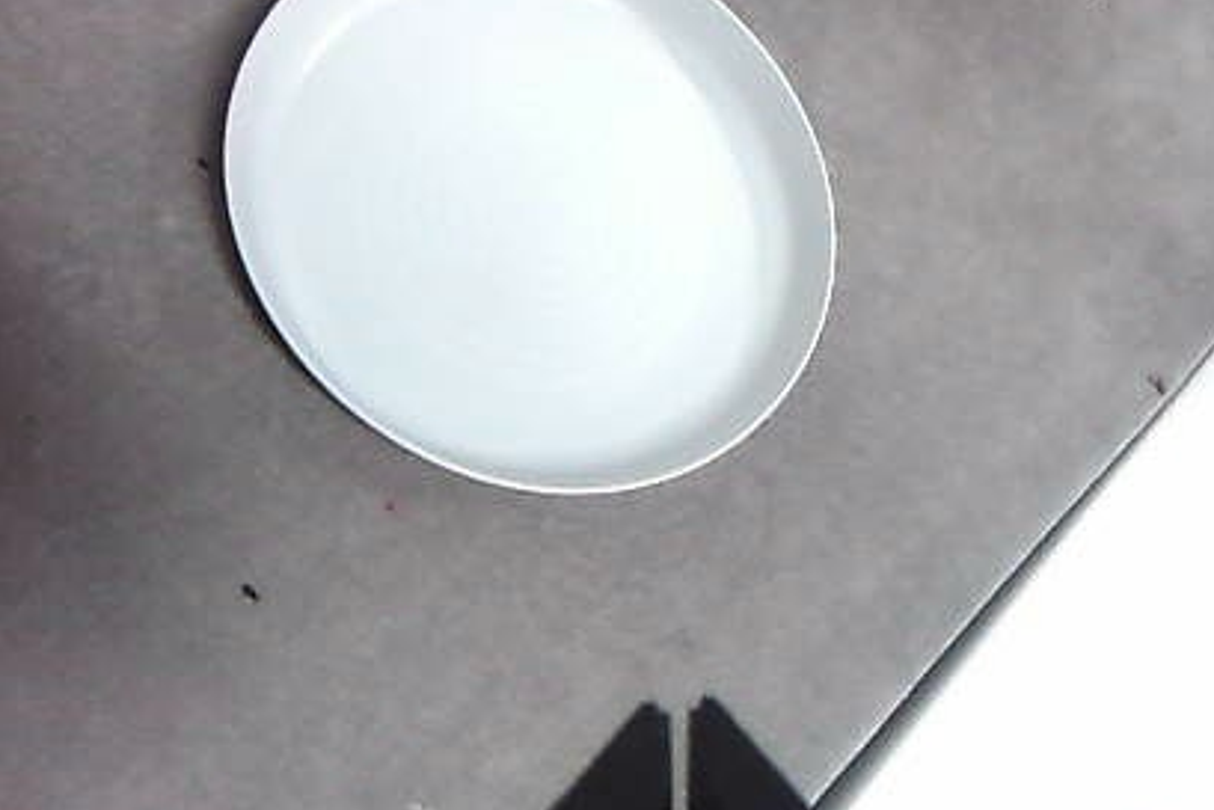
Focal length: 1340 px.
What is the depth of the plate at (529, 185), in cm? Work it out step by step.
Real size ≈ 18.6 cm
Edges: (230, 201), (829, 201)
Size in pixels = 829 - 230 = 599 px
Distance from the camera = focal length · real size / size in pixels = 1340 · 18.6 / 599 = 41.6 cm
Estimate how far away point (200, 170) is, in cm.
38.3
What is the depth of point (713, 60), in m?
0.45
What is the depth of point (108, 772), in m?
0.33
